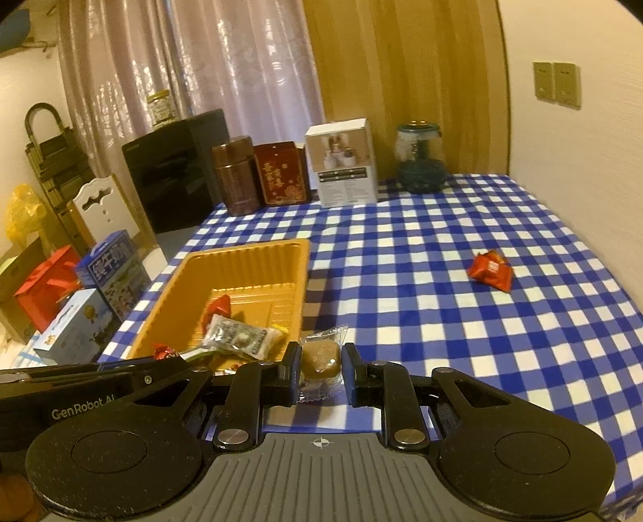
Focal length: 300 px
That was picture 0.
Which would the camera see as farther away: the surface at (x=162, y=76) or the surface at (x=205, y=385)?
the surface at (x=162, y=76)
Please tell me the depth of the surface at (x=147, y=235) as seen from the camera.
62 in
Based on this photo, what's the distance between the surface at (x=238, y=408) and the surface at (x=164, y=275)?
23 in
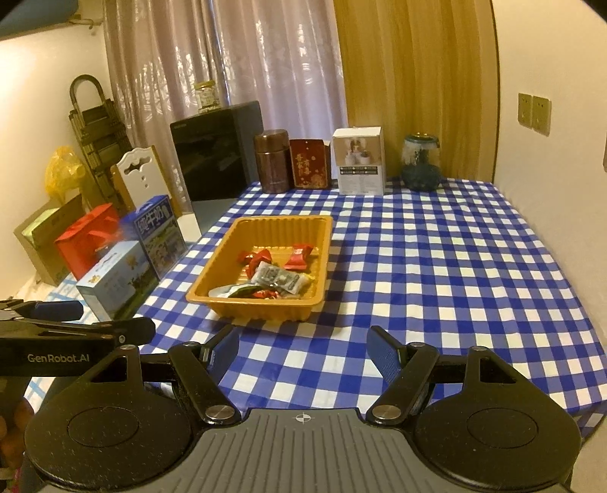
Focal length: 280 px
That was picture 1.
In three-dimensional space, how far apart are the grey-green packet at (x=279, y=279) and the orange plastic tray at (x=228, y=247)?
5 in
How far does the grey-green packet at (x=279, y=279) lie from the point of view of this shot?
19 in
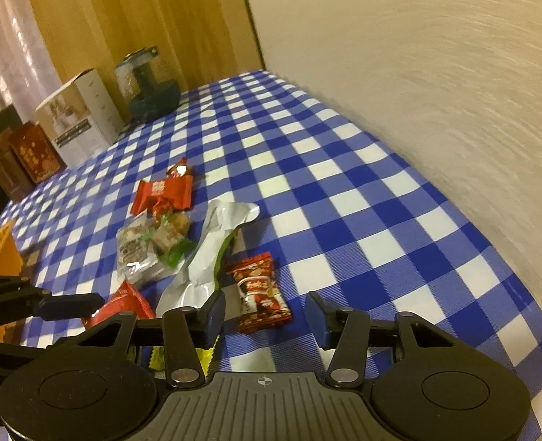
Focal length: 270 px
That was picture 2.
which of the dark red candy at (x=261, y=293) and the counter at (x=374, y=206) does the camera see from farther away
the counter
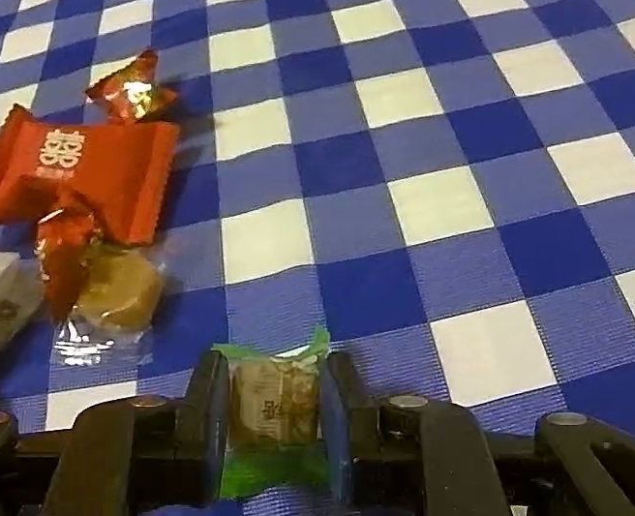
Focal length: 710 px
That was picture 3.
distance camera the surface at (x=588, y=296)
8 in
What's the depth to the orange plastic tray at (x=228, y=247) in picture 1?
22 in
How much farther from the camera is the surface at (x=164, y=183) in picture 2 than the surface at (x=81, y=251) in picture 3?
3 in
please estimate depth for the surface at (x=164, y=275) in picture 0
22 in
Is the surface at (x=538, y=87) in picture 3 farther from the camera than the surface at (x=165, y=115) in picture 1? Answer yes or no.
no
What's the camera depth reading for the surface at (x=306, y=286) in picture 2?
7 in
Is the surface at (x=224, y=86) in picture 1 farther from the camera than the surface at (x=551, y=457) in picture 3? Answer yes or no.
yes
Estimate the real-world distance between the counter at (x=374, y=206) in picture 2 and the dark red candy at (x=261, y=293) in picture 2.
5 in
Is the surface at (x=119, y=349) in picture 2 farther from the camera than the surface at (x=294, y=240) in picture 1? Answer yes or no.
no
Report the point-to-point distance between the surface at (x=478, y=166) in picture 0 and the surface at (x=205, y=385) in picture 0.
34 in
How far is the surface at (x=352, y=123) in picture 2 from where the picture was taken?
13 in
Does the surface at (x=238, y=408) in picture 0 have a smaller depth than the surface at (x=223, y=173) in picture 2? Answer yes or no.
yes
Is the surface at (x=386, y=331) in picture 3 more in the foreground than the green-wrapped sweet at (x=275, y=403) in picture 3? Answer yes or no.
no
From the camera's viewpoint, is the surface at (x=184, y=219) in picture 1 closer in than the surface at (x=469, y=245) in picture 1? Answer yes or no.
no
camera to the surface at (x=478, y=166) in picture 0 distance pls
28 in
